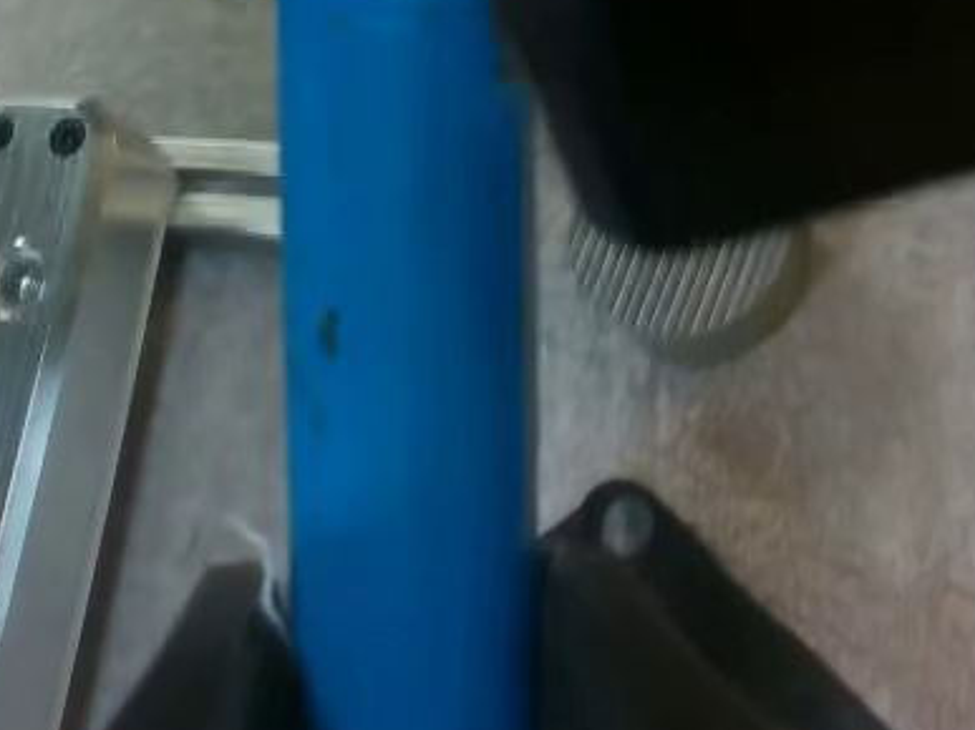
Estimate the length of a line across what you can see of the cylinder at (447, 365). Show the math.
Actual size ≈ 1.4 cm
Opposite edges: (289, 369), (533, 363)
Size in the image = √((533 − 289)² + (369 − 363)²) = 244 px
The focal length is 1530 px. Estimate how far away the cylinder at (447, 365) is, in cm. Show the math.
Distance from the camera = focal length × actual size ÷ size in the image = 1530 × 1.4 ÷ 244 = 8.8 cm
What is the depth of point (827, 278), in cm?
34.0
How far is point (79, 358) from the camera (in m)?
0.359
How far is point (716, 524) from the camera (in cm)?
33.4
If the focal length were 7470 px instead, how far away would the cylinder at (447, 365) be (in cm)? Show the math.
Distance from the camera = focal length × actual size ÷ size in the image = 7470 × 1.4 ÷ 244 = 42.9 cm
